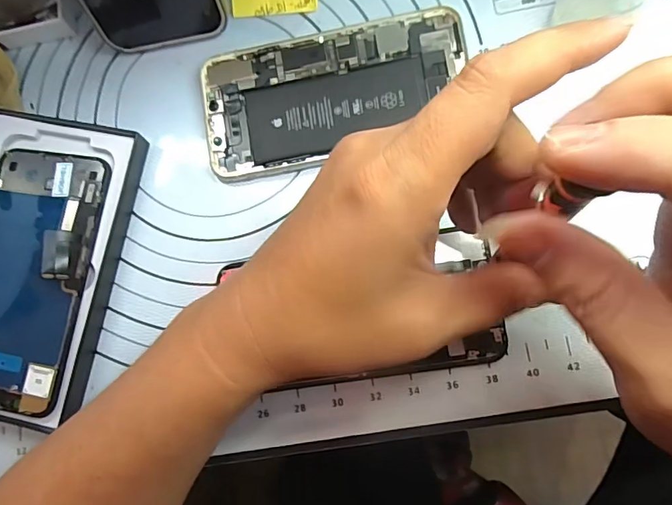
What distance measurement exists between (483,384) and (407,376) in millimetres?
38

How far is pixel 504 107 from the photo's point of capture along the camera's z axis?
13.9 centimetres

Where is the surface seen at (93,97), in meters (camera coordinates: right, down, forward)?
(-0.149, -0.093, 0.293)

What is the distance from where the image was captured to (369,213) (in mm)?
143

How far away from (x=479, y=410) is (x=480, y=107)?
159 mm

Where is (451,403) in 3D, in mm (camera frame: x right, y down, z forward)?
(59, 78, 237)

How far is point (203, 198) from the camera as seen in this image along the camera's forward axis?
273mm

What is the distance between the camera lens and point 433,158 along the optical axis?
0.138 m

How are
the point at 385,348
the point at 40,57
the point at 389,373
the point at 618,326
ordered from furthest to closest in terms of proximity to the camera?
the point at 40,57, the point at 389,373, the point at 385,348, the point at 618,326

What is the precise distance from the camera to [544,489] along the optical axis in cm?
86.1

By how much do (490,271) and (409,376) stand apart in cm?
9.8

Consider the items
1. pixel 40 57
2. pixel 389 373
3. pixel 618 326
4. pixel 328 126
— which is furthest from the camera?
pixel 40 57

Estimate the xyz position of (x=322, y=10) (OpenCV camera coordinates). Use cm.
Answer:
(-0.8, -13.9, 28.6)

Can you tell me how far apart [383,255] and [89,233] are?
0.626 ft

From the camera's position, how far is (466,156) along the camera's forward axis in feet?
0.464

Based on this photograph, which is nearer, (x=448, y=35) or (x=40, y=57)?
(x=448, y=35)

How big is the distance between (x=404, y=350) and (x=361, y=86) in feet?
0.550

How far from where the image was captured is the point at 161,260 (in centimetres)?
26.8

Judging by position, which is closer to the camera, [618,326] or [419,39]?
[618,326]

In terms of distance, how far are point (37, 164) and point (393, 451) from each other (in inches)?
18.41

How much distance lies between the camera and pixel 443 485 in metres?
0.533

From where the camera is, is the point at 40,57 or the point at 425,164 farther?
the point at 40,57

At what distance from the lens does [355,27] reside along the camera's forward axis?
0.275 m
